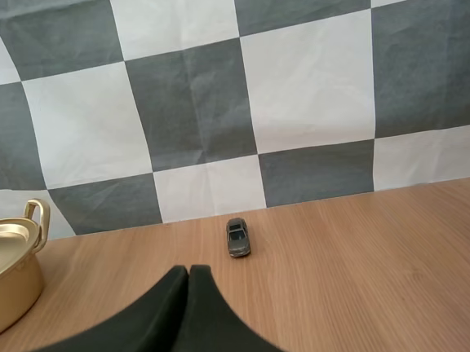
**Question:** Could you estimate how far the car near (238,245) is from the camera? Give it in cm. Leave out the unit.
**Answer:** 36.7

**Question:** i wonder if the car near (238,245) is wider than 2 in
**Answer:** no

